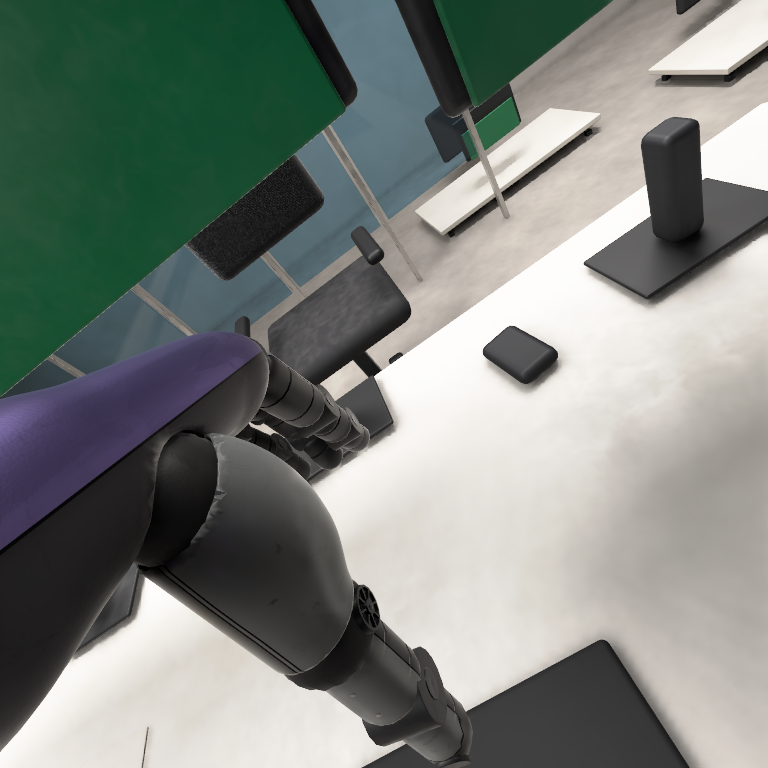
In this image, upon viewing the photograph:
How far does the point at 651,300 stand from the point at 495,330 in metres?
0.226

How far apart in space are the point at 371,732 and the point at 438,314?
1.989 meters

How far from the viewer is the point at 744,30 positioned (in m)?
1.993

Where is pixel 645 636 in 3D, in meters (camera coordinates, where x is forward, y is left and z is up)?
(0.369, -0.235, -0.226)

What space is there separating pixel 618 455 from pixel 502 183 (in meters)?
2.278

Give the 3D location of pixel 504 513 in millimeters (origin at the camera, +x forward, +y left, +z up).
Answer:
(506, -148, -159)

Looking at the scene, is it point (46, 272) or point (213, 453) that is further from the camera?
point (46, 272)

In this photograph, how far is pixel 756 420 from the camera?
0.424 metres

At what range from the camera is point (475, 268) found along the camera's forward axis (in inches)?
84.57

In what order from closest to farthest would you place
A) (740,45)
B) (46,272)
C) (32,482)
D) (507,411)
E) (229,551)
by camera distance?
1. (32,482)
2. (229,551)
3. (46,272)
4. (507,411)
5. (740,45)

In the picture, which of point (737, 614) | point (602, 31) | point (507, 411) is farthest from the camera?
point (602, 31)

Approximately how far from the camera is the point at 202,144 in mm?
439

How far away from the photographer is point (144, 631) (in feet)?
2.365

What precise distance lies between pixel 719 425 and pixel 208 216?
613 mm

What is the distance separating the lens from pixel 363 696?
0.514 feet

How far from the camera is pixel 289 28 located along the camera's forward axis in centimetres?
40.4

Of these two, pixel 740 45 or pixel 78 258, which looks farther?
pixel 740 45

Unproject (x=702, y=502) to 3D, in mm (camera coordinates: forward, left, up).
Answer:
(406, -314, -117)

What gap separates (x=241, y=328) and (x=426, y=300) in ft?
3.546

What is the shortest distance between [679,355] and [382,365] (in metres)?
1.607

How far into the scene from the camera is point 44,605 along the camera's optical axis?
0.075 meters

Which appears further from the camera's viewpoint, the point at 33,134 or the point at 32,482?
the point at 33,134

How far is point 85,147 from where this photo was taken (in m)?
0.415
